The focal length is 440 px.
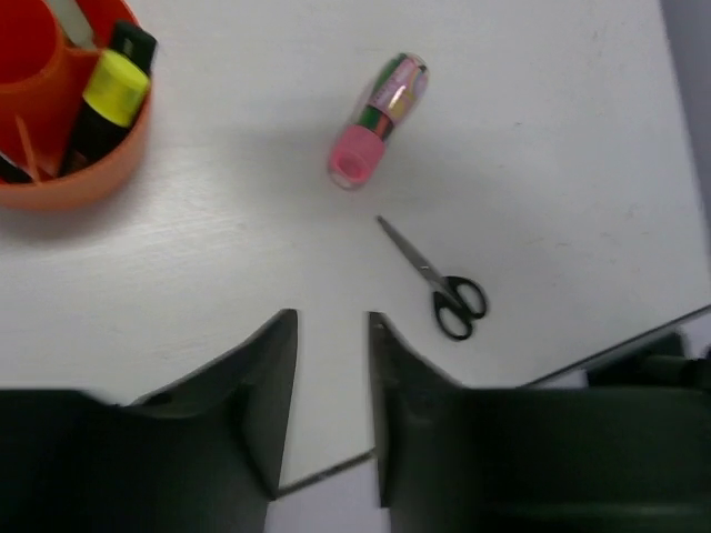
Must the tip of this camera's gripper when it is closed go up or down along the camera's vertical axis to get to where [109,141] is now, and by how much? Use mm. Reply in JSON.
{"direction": "up", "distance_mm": 96}

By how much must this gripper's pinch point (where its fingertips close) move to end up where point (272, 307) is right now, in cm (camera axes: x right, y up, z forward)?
(-5.9, -1.5, 23.0)

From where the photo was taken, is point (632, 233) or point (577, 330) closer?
point (577, 330)

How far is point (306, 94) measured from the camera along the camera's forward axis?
406mm

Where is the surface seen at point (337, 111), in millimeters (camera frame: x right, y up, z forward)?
(-9, 153, 418)

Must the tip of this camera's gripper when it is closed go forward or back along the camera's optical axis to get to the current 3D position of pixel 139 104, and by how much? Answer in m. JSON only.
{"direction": "forward", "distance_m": 0.108}

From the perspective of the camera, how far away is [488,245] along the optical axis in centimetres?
48.1

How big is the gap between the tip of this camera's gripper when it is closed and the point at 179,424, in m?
0.10

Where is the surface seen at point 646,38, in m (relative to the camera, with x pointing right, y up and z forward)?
(0.434, 0.338, 0.627)

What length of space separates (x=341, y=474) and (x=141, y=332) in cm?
21.3

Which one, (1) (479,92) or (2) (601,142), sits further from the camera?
(2) (601,142)

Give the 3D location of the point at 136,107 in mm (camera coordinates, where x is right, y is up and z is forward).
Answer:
(-124, 96, 254)

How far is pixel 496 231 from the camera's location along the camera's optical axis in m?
0.49

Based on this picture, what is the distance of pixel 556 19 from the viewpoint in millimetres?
552

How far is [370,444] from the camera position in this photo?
0.41 meters

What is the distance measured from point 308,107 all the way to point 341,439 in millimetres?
308

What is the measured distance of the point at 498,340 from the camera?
47.7cm

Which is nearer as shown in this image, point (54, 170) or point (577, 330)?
point (54, 170)

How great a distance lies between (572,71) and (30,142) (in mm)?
595

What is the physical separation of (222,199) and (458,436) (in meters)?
0.36

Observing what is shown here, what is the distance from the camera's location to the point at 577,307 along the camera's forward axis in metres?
0.53

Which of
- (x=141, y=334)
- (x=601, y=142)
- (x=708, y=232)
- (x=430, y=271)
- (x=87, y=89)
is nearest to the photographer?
(x=87, y=89)

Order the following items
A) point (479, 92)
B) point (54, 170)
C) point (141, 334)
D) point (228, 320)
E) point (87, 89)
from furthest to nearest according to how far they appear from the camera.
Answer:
point (479, 92), point (228, 320), point (141, 334), point (54, 170), point (87, 89)

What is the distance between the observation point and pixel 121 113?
25.2cm

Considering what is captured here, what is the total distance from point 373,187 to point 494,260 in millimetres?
164

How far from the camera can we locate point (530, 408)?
3.3cm

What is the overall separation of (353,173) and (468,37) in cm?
24.1
